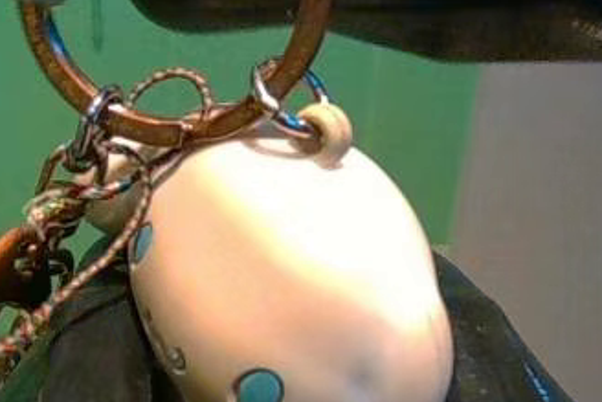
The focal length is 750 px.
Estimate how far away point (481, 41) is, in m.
0.086
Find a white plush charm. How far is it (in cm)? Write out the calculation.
Position in the image: (283, 279)
Opposite edges: (177, 388), (447, 316)
Apparent size = √((447 − 177)² + (388 − 316)²) = 279 px
Actual size ≈ 2.6 cm
Depth = focal length × actual size / apparent size = 750 × 2.6 / 279 = 7.0 cm
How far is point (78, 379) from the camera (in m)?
0.066
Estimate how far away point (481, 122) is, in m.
0.452
